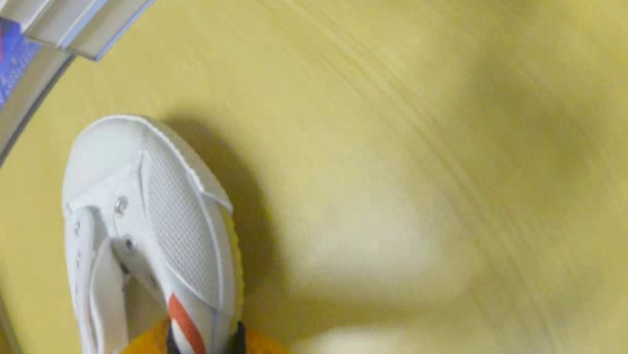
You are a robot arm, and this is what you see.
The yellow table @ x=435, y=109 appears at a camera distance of 156 millimeters.
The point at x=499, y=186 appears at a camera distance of 143 millimeters.
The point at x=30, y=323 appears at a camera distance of 245 millimeters.
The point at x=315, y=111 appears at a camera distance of 175 millimeters.
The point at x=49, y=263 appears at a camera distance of 237 millimeters.
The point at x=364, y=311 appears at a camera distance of 155 millimeters.
